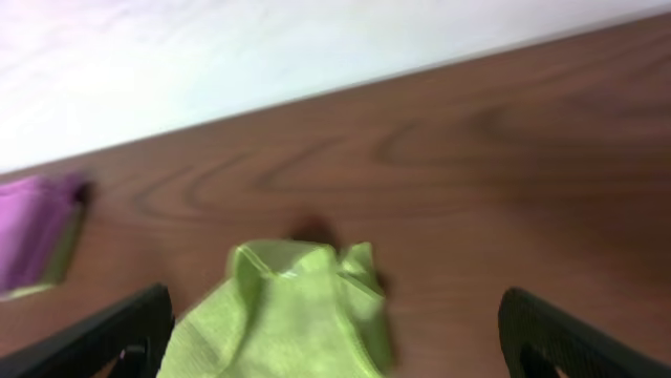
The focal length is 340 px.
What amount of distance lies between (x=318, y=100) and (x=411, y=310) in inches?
9.73

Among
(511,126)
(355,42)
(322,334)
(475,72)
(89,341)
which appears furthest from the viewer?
(355,42)

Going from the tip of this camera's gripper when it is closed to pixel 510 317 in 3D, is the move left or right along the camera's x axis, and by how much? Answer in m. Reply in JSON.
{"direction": "right", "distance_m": 0.047}

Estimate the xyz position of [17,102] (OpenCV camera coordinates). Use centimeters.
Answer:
(-47.5, -12.8, 50.9)

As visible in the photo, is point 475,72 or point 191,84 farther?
point 191,84

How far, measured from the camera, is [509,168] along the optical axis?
0.271 metres

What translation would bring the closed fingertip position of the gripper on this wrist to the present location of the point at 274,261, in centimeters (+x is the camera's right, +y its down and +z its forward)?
(-4.6, 2.4, 17.5)

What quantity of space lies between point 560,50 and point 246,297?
1.122ft

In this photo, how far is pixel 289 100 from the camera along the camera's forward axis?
414 mm

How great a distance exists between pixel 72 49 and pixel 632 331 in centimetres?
59.5

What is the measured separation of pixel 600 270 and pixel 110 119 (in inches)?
24.02

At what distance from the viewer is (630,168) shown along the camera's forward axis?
236mm

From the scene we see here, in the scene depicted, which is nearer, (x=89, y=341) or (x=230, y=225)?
(x=89, y=341)

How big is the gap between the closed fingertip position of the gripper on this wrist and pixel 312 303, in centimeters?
18.1

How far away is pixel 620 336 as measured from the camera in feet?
0.663

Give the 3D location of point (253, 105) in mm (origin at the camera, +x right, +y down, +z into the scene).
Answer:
(-102, -106, 439)

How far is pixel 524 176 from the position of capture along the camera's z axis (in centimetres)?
26.3

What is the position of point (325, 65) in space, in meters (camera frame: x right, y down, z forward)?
(-0.008, -0.136, 0.380)

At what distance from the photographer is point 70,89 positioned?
470 millimetres

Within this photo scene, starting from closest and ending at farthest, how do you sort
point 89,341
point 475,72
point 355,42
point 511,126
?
point 89,341, point 511,126, point 475,72, point 355,42

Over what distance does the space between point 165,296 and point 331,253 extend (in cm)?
19.7

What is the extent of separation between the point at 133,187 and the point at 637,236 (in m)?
0.532

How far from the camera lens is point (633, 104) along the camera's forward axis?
253mm

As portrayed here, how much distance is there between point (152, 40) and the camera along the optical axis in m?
0.386

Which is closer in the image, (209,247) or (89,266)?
(209,247)

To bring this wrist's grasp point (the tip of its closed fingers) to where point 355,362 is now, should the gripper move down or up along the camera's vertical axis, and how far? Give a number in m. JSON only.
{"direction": "down", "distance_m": 0.084}

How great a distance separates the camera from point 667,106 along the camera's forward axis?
9.57 inches
